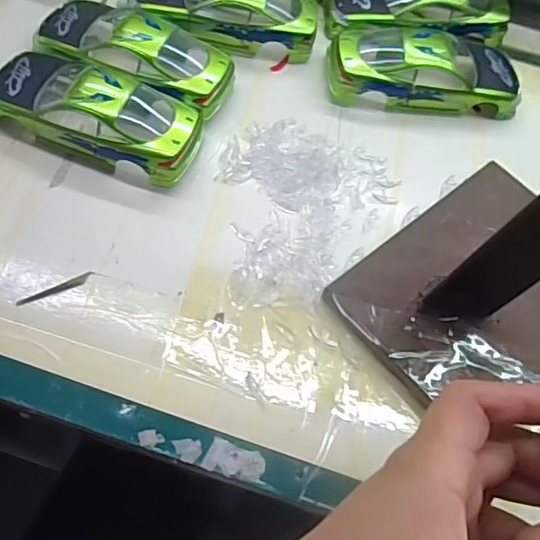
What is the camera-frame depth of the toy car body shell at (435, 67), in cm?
34.8
